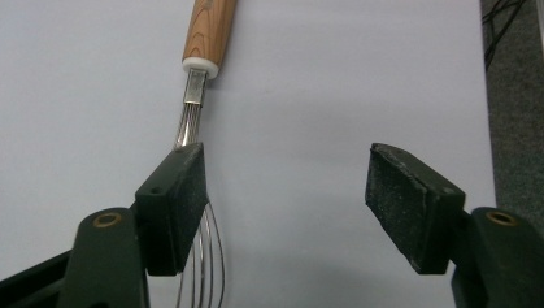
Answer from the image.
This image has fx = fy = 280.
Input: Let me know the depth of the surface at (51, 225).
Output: 6.3in from the camera.
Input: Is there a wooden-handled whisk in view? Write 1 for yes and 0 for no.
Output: 1
